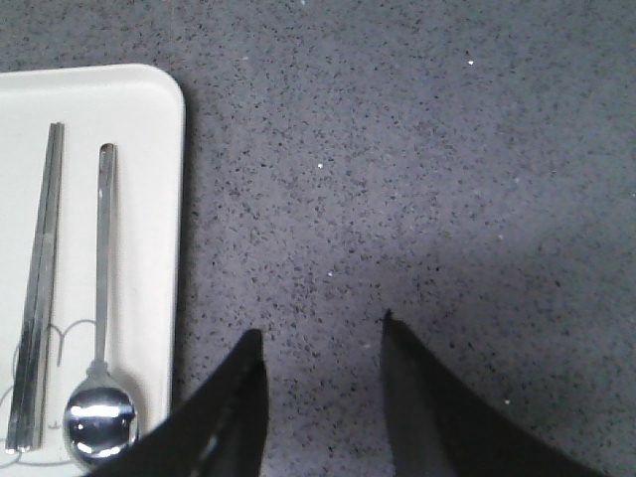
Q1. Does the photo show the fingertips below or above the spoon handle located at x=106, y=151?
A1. below

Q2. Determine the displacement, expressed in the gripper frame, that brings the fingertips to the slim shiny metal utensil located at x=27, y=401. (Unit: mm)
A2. 149 mm left / 99 mm down / 103 mm forward

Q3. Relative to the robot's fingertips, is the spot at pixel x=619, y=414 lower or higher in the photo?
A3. lower

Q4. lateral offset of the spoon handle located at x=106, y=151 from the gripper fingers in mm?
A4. 131 mm left

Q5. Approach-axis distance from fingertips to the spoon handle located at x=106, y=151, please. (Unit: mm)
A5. roughly 197 mm

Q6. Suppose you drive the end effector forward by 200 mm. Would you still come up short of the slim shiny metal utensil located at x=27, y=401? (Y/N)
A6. N

